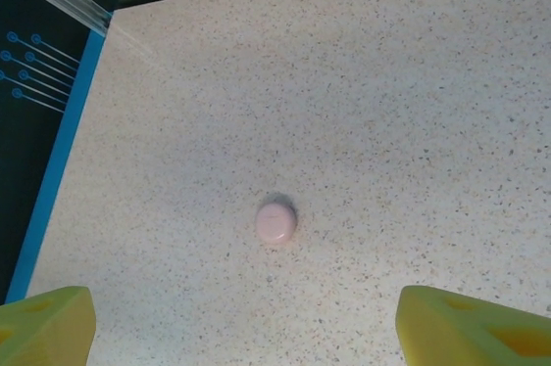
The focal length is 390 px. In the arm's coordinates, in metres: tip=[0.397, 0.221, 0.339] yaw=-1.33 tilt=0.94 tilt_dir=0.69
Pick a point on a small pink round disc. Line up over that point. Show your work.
Small pink round disc: pixel (275, 221)
Where the gripper would land: (424, 304)
Gap right in the image ≈ -0.141 m
Gap up in the image ≈ 0.090 m
Image right, in the arm's axes = (cos(yaw), sin(yaw)) = (cos(-1.33), sin(-1.33)) = (0.238, -0.971)
Image up, in the arm's axes = (-sin(yaw), cos(yaw)) = (0.971, 0.238)
Move = gap right · image right + gap up · image up = -0.141 · (0.238, -0.971) + 0.090 · (0.971, 0.238) = (0.054, 0.158) m
Goal = tip + move = (0.397, 0.221) + (0.054, 0.158) = (0.451, 0.379) m
Length of the move = √(0.054² + 0.158²) = 0.167 m
Lined up before the move (within 0.02 m)? 0.167 ≥ 0.02, so no
